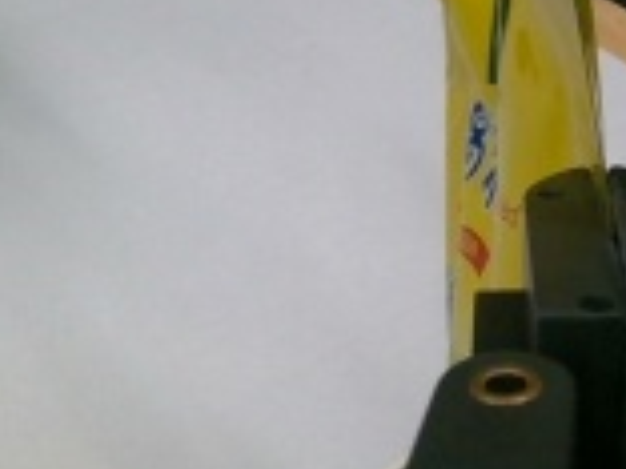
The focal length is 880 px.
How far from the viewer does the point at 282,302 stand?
0.373 metres

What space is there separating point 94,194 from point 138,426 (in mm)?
132

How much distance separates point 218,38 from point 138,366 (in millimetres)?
230

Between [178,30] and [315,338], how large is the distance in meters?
0.245

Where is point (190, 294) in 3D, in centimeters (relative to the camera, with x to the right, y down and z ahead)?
(-4.7, 2.4, 38.2)

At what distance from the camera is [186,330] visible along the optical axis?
1.208 feet

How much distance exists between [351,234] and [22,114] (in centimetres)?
18.6

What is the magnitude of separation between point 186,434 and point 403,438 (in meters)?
0.077

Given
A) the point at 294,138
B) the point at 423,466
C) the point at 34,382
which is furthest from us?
the point at 294,138

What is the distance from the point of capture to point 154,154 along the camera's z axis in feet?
1.471

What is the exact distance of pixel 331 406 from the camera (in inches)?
13.19

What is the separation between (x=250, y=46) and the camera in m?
0.512

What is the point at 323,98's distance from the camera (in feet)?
1.552

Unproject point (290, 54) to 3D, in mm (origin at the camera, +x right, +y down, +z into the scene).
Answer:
(-11, -102, 505)

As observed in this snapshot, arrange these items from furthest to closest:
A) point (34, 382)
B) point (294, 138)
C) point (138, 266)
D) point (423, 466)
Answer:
point (294, 138), point (138, 266), point (34, 382), point (423, 466)

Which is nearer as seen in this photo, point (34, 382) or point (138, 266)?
point (34, 382)

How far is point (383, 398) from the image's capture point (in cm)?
33.5

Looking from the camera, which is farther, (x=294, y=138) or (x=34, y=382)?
(x=294, y=138)

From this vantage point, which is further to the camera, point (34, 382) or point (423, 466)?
point (34, 382)

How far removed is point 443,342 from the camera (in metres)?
0.350

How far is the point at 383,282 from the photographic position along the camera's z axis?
0.377 m

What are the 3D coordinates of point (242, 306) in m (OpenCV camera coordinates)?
(-0.026, 0.029, 0.374)
